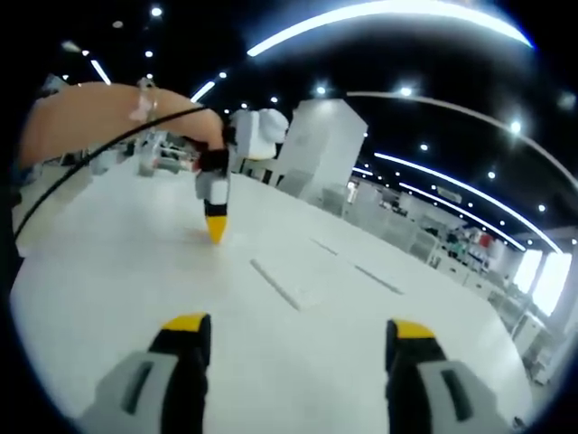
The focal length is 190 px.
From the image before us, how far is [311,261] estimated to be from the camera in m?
0.327

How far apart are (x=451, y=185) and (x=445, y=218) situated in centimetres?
128.6

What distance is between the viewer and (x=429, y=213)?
200.20 inches

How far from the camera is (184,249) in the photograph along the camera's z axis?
0.680ft

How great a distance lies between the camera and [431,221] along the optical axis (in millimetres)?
5032

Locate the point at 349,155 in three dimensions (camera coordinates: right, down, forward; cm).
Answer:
(100.9, -138.3, 326.3)

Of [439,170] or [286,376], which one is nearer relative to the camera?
[286,376]

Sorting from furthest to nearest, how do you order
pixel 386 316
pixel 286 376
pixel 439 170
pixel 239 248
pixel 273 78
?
pixel 439 170 > pixel 273 78 > pixel 239 248 > pixel 386 316 > pixel 286 376

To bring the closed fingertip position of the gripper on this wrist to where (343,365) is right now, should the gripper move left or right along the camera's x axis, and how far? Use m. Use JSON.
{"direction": "right", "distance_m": 0.029}

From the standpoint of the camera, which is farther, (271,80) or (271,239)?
(271,80)

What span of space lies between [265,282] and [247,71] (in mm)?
3871

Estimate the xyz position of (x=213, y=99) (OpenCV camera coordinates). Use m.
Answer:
(-2.122, -3.355, 3.713)

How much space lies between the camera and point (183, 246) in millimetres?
210

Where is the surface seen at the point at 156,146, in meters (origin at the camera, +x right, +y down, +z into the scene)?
(-0.479, -0.289, 0.476)

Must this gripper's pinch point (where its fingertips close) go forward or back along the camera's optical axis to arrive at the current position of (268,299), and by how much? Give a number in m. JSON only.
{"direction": "forward", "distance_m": 0.058}

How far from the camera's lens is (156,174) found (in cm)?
53.0

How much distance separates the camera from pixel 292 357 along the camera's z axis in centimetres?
12.3

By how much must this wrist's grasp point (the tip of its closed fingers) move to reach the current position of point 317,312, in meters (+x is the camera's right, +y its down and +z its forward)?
(0.012, 0.034, 0.064)

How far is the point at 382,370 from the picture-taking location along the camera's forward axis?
12.5 cm

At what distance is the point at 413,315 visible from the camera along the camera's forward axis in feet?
0.810

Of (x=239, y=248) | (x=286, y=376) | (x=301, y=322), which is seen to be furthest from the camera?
(x=239, y=248)

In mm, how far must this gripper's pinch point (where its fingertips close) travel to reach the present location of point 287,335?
43

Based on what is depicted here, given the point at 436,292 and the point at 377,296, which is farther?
the point at 436,292

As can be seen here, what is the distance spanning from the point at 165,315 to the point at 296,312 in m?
0.125

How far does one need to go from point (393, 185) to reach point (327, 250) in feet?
17.865

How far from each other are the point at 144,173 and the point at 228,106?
490.2cm

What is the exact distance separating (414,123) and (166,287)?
12.801 feet
